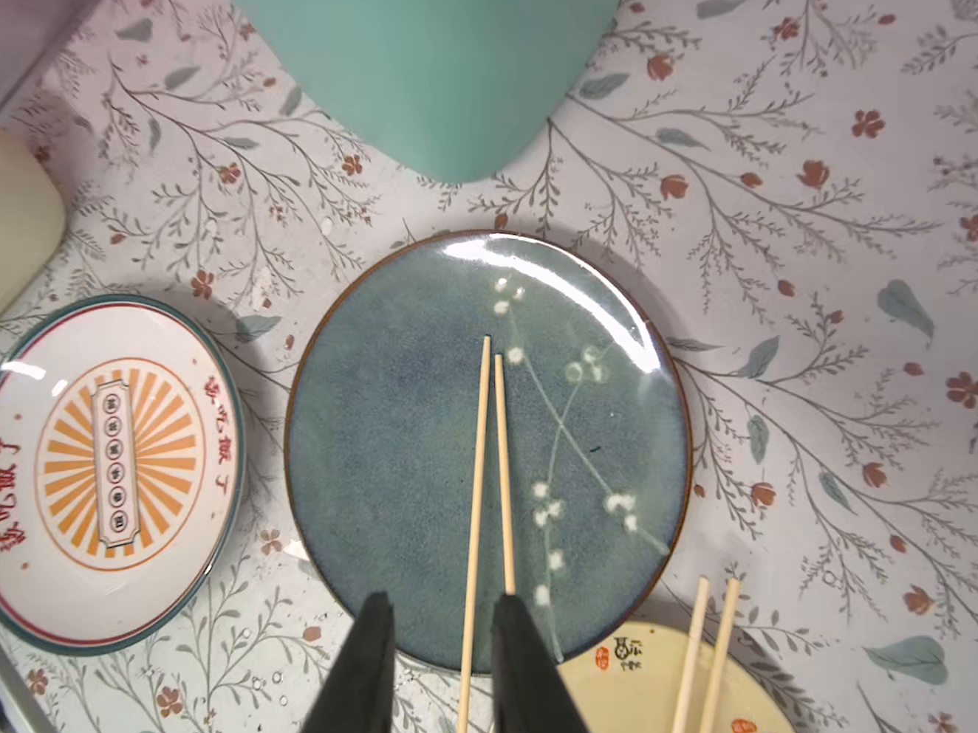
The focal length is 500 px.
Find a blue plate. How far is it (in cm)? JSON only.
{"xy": [377, 448], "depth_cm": 28.5}
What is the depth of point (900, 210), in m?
0.27
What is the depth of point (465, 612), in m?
0.26
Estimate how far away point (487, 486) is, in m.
0.27
